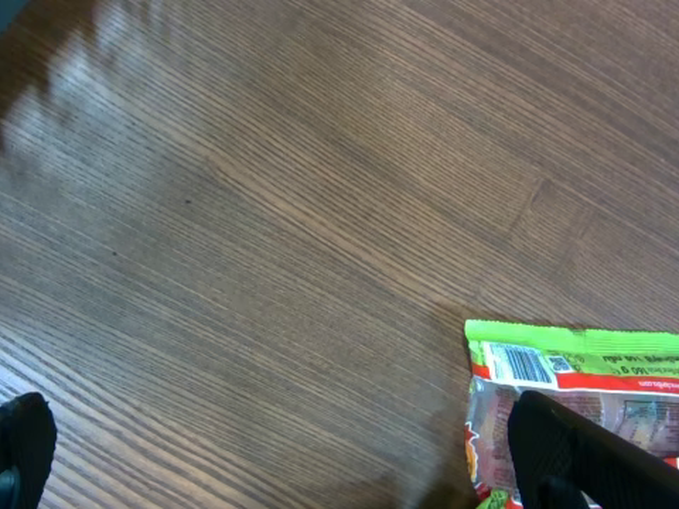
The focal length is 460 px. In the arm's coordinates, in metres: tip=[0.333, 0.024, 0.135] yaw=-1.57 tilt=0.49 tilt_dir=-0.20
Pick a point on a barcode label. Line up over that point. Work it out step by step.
Barcode label: pixel (517, 362)
Where the gripper would land: (252, 326)
Offset right in the picture ~ 0.147 m
Offset up in the picture ~ -0.021 m
Picture right, in the arm's axes = (cos(yaw), sin(yaw)) = (cos(-1.57), sin(-1.57)) = (0.001, -1.000)
Picture up, in the arm's axes = (-sin(yaw), cos(yaw)) = (1.000, 0.001)
Move = offset right * picture right + offset up * picture up = 0.147 * (0.001, -1.000) + (-0.021) * (1.000, 0.001) = (-0.021, -0.147) m
Target = tip + move = (0.333, 0.024) + (-0.021, -0.147) = (0.312, -0.123) m
Length of the move = sqrt((-0.021)**2 + (-0.147)**2) = 0.148 m
Lined up to begin with (within 0.02 m)? 0.148 >= 0.02, so no
